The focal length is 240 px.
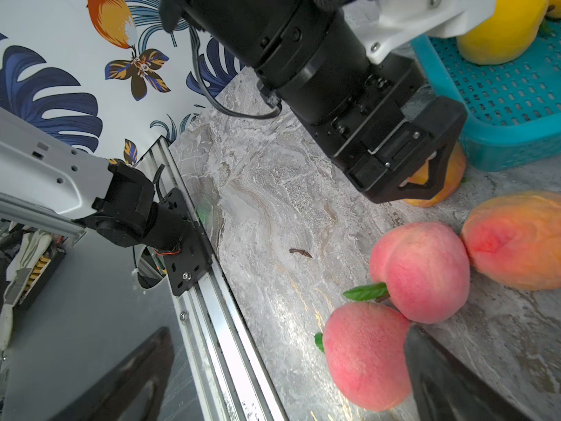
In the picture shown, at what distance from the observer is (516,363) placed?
0.577ft

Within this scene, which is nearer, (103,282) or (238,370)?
(238,370)

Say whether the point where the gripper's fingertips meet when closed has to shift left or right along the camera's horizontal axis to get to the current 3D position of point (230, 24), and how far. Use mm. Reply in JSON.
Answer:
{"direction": "left", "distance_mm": 30}

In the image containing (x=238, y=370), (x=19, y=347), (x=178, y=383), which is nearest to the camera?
(x=238, y=370)

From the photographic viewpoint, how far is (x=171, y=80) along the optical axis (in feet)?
1.808

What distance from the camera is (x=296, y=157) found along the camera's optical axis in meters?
0.369

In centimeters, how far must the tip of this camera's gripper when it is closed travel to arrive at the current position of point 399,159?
10.8

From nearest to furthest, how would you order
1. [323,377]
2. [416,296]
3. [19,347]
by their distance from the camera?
1. [416,296]
2. [323,377]
3. [19,347]

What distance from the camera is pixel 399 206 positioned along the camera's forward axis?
263mm

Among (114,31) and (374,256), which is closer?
(374,256)

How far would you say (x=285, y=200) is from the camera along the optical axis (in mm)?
346

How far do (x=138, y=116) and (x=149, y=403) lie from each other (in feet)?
2.020

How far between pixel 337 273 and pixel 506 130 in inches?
7.39

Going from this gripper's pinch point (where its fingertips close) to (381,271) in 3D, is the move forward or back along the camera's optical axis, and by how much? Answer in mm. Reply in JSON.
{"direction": "forward", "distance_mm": 95}

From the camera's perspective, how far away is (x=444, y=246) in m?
0.168

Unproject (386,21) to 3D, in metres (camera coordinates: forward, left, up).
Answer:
(0.138, -0.065, 0.107)

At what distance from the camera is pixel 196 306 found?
0.346 metres

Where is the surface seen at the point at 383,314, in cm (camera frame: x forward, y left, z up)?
(18.6, -8.3, -7.7)

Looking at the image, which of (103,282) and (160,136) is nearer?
(103,282)

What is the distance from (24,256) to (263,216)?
27.55 inches

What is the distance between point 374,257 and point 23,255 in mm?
869

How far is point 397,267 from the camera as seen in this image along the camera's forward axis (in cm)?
17.4

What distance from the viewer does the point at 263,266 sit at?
1.054ft

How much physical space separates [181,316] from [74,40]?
496 mm

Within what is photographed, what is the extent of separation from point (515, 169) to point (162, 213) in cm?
44.5

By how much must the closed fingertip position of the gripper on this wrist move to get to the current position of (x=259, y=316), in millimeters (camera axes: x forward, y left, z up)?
(201, 30, -74)

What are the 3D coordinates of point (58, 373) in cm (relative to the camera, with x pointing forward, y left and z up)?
(43.6, 38.8, -26.6)
